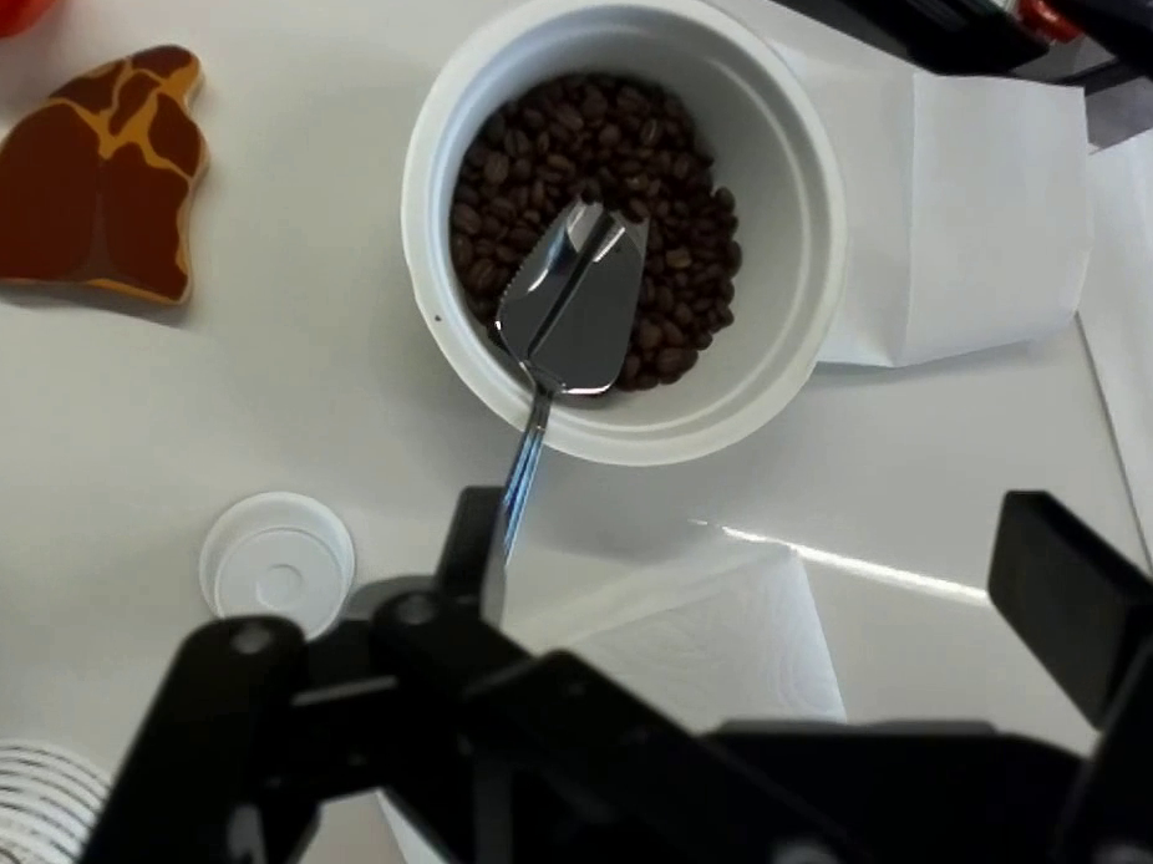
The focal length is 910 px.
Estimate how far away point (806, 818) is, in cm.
7.3
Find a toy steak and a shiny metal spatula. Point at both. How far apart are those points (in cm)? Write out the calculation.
Toy steak: pixel (94, 181), depth ≈ 28.1 cm
Shiny metal spatula: pixel (585, 315), depth ≈ 31.1 cm
Gap across the image ≈ 15.6 cm
Depth gap = 31.1 − 28.1 = 3.0 cm
Distance = √(gap across the image² + depth gap²) = √(15.6² + 3.0²) = 15.9 cm
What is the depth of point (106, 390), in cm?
29.7
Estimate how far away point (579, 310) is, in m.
0.31
